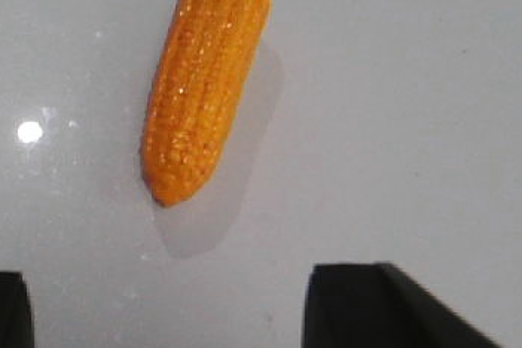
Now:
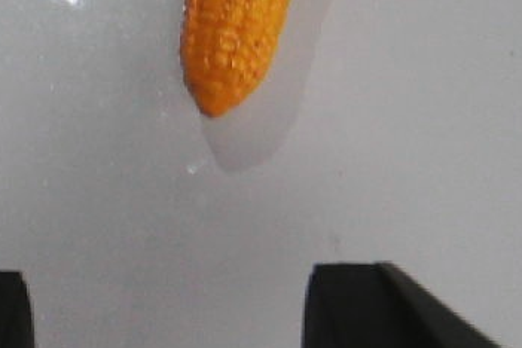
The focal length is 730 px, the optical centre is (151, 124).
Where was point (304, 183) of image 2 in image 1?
[241, 272]
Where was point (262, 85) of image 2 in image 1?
[208, 184]
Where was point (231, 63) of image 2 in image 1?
[182, 159]
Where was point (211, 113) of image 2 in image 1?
[164, 203]
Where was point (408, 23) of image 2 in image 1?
[328, 146]
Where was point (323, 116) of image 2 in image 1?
[259, 217]
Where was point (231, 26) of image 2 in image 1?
[184, 130]
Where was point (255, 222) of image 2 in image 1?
[198, 304]
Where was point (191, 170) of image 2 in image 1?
[143, 256]
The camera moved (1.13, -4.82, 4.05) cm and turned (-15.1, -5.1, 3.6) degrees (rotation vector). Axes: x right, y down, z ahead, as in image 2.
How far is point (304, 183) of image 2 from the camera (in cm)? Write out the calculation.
Same point in image 1: (241, 272)
Lens distortion: small
Without the rotation = (241, 272) rotated by (15.1, 5.1, -3.6) degrees = (309, 70)
Disparity in y = 70 - 183 = -113 px
Pixels from centre = 70 - 124 = -54 px
Depth = (focal length * move down - pixels from centre * move ahead) / disparity = (730 * (-4.82) - (-54) * 4.05) / (-113) = (-3518.6 - (-218.7)) / (-113) = -3299.9 / (-113) = 29.2 cm
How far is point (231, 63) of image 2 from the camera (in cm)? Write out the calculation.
Same point in image 1: (182, 159)
Lens distortion: small
Without the rotation = (182, 159) rotated by (15.1, 5.1, -3.6) degrees = (245, -41)
Disparity in y = -41 - 63 = -104 px
Pixels from centre = -41 - 124 = -165 px
Depth = (focal length * move down - pixels from centre * move ahead) / disparity = (730 * (-4.82) - (-165) * 4.05) / (-104) = (-3518.6 - (-668.25)) / (-104) = -2850.35 / (-104) = 27.4 cm
